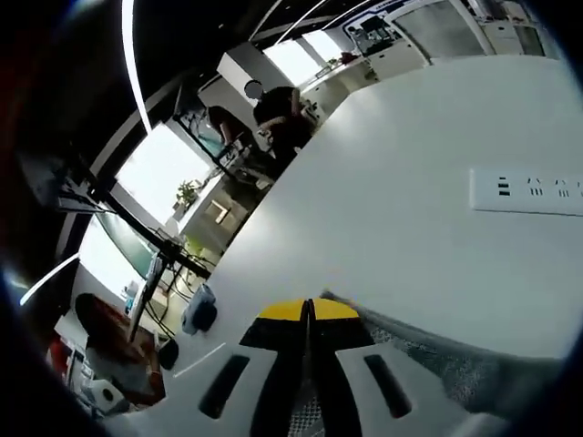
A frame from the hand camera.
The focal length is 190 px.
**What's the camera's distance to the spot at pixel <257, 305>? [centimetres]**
24.0 cm

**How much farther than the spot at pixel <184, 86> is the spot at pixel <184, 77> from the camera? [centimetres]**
144.4 cm

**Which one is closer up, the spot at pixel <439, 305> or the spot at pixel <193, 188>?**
the spot at pixel <439, 305>

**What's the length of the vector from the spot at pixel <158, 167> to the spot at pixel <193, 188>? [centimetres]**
168.1 cm

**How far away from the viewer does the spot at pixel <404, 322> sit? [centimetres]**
11.6 cm

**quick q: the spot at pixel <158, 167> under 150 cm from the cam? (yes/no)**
no

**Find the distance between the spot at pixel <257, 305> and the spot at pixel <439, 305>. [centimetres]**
22.2 cm

